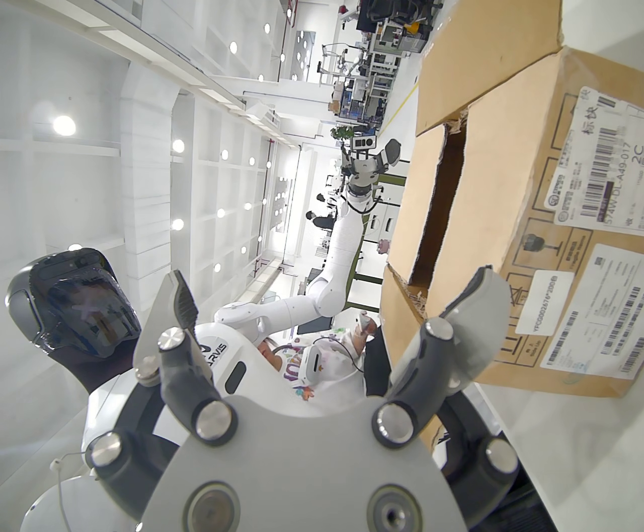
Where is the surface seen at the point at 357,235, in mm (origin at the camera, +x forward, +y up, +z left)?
(718, 59, -135)

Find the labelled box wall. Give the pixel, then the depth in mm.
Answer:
(527, 210), 141 mm

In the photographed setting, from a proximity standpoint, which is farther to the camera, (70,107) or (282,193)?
(282,193)

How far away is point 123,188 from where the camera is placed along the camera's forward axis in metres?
4.062

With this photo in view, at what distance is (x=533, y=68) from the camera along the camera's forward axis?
13.5 centimetres

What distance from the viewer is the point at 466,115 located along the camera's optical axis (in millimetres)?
235

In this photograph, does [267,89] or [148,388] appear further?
[267,89]

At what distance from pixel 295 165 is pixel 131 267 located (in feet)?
16.587

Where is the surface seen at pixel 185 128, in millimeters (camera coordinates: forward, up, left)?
(4812, 2586, 2566)

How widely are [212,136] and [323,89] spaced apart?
2701mm

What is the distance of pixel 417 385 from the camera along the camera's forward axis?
0.215ft

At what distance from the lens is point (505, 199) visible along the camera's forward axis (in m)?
0.158

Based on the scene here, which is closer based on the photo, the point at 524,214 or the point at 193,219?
the point at 524,214

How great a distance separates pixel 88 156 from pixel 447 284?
16.914ft

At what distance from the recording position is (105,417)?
0.335m

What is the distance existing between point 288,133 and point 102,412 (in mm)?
7721

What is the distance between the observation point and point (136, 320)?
495 mm

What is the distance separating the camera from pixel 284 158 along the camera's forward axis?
7.342 metres
